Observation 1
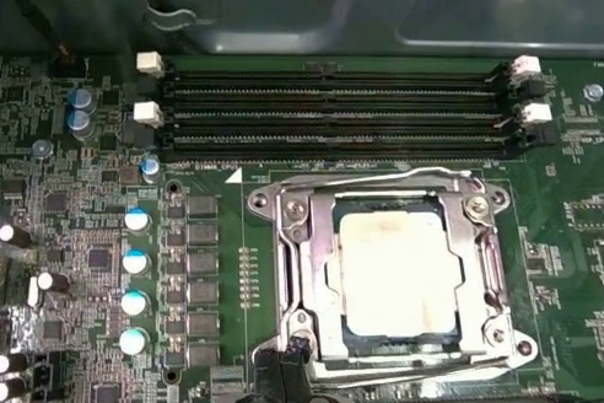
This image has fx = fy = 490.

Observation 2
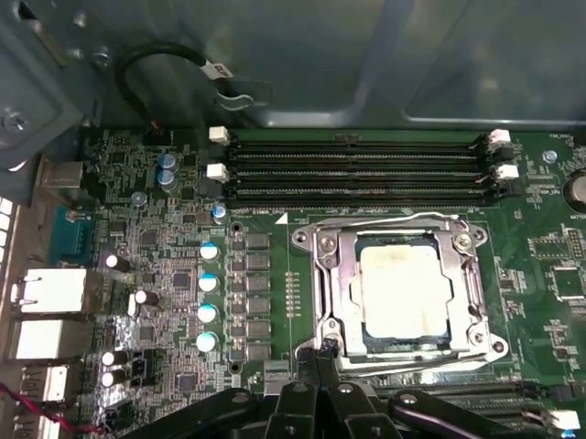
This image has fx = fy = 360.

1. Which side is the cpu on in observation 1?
right
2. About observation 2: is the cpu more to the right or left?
right
